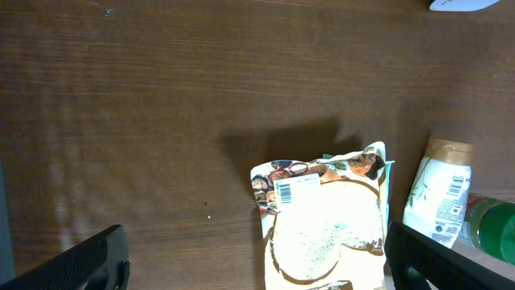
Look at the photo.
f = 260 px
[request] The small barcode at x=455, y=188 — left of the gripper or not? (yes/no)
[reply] No.
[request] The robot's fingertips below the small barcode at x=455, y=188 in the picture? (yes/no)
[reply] Yes.
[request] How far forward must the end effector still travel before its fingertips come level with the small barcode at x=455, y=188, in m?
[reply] About 0.183 m.
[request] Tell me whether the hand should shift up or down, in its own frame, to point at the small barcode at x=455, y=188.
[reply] Down.
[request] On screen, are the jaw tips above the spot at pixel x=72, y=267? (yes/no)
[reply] Yes.
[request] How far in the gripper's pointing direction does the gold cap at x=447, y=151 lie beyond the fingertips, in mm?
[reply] About 202 mm.
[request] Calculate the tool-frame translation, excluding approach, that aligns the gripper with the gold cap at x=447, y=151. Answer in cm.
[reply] Right: 22.4 cm; down: 6.9 cm.
